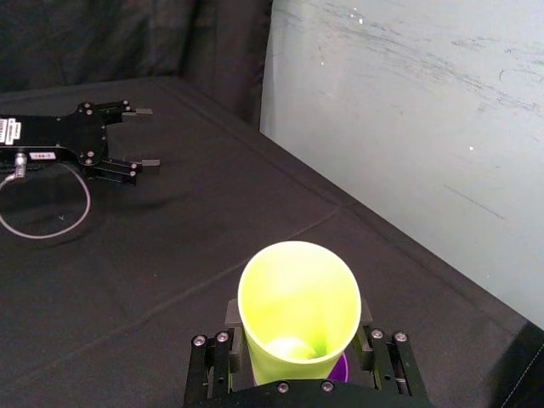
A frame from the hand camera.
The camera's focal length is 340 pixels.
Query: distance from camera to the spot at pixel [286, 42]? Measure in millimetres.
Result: 894 millimetres.
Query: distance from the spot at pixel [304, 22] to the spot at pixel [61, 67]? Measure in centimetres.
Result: 55.4 centimetres.
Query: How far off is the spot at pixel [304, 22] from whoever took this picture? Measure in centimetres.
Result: 82.0 centimetres.
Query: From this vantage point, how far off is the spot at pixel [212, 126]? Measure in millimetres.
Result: 640 millimetres.
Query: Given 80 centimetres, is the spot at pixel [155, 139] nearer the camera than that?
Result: Yes.
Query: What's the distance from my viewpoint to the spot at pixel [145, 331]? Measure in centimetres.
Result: 30.8 centimetres.
